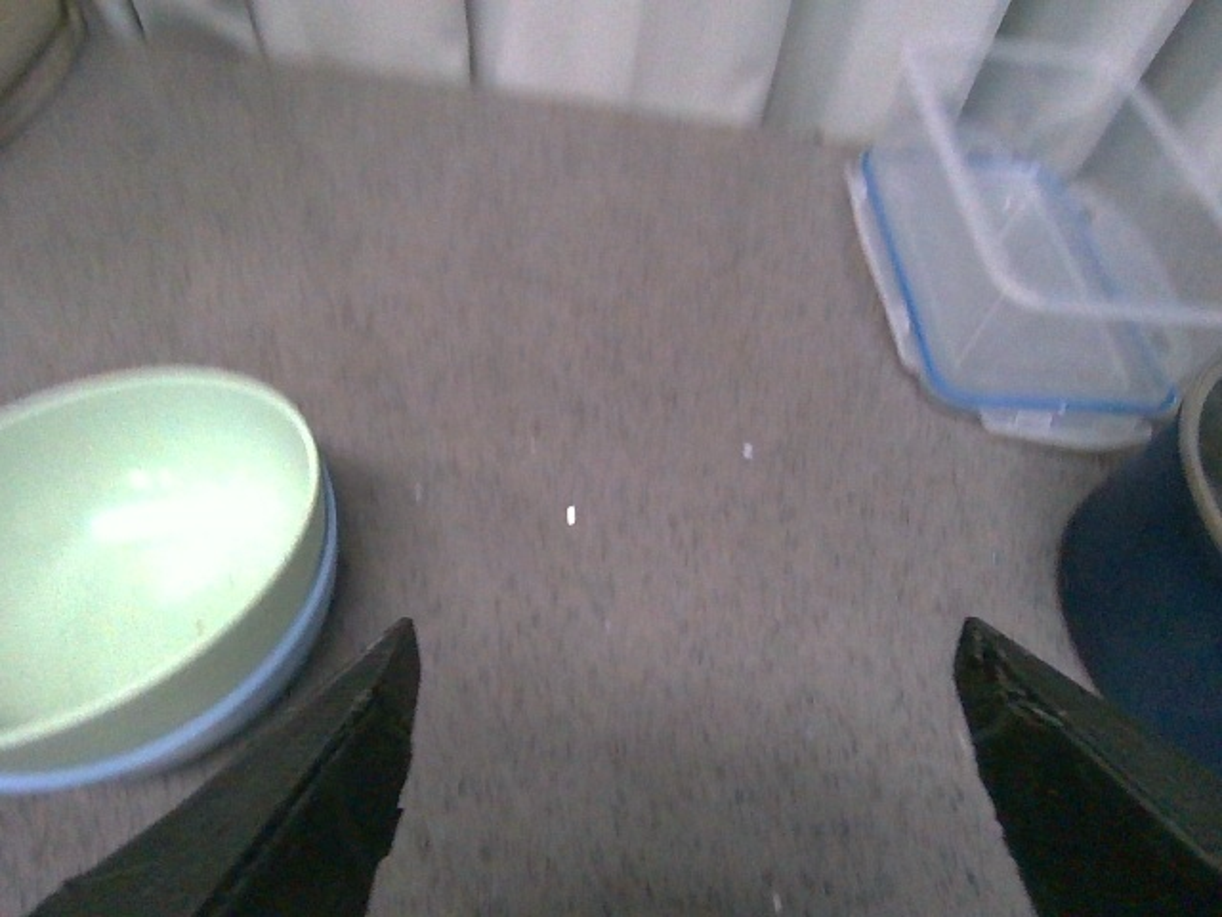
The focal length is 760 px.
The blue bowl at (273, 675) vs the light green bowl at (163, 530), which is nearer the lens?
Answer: The blue bowl.
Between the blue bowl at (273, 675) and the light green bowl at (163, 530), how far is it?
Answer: 10.1 centimetres.
